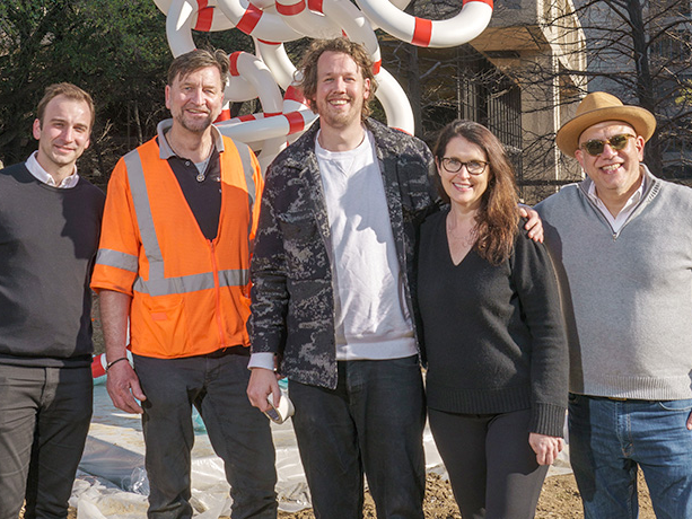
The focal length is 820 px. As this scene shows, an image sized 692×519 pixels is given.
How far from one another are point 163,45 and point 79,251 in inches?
421

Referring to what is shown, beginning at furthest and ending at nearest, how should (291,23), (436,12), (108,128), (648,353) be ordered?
(108,128) → (436,12) → (291,23) → (648,353)

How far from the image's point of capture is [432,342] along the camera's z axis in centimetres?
254

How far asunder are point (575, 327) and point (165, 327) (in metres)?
1.41

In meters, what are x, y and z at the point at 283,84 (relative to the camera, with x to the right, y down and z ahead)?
(-0.45, -1.28, 6.00)

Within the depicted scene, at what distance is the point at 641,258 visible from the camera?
8.43 ft

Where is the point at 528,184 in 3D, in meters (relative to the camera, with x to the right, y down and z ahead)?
(2.62, -1.08, 11.78)

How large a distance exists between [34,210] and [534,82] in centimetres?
731

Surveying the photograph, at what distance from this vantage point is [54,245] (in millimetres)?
2904

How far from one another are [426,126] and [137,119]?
6.12m

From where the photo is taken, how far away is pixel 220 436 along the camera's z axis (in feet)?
9.78

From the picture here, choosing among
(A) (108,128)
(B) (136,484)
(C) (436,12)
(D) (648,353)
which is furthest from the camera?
(A) (108,128)

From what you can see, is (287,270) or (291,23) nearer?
(287,270)

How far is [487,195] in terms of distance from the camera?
2564 mm

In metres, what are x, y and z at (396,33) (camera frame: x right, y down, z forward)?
(0.30, -1.35, 4.90)

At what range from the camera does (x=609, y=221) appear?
2.65 metres

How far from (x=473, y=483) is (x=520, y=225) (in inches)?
31.4

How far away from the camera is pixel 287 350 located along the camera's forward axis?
2741mm

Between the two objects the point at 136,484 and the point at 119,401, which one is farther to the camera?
the point at 136,484

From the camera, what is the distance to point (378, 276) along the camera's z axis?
103 inches

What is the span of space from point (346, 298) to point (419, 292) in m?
0.24

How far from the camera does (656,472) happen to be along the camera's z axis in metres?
2.59

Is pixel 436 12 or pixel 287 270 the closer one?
pixel 287 270
